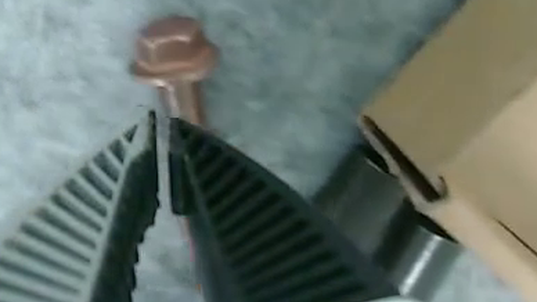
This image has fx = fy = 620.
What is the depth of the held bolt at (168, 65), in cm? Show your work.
True size ≈ 1.8 cm
Endpoints: (133, 58), (210, 74)
Apparent size = √((210 − 133)² + (74 − 58)²) = 79 px
Distance from the camera = focal length × true size / apparent size = 620 × 1.8 / 79 = 14.1 cm
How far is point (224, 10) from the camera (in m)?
0.150
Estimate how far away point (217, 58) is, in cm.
15.1
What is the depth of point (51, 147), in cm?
15.4
